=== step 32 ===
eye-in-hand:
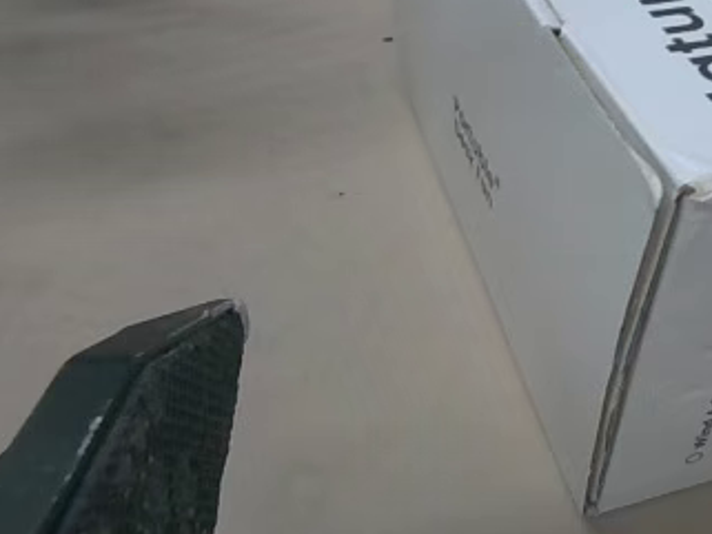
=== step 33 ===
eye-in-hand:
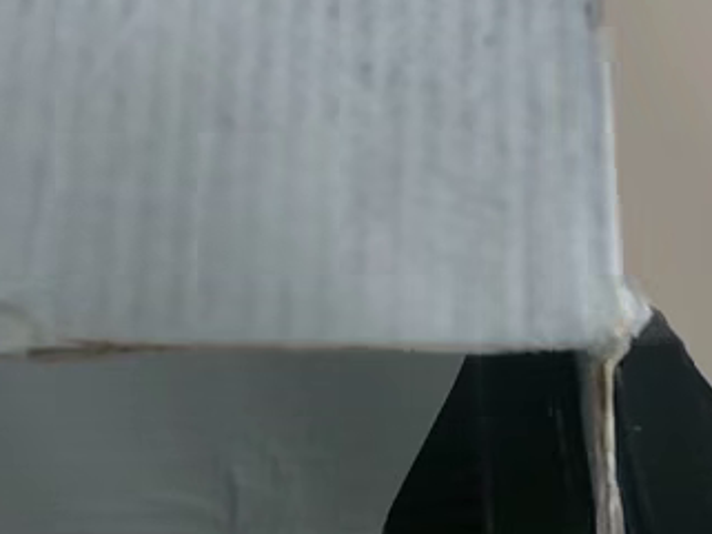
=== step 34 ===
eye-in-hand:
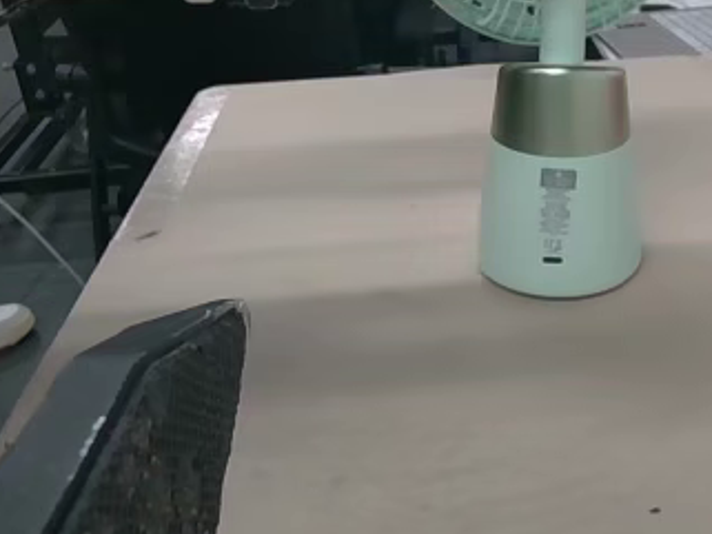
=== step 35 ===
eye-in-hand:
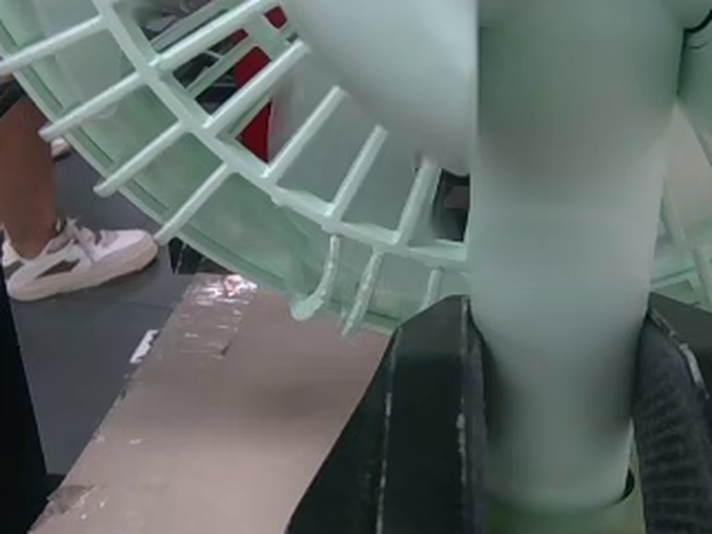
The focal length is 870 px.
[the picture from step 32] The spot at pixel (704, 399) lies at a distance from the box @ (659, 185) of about 4.8 centimeters.
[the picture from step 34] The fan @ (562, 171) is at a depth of 36.7 centimeters.
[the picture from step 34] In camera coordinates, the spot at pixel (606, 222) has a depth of 37.5 centimeters.
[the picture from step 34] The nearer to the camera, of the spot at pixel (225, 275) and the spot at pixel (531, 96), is the spot at pixel (531, 96).
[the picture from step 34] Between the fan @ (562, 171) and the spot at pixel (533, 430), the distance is 12.0 centimeters.
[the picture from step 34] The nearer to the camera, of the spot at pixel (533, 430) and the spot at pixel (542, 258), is the spot at pixel (533, 430).
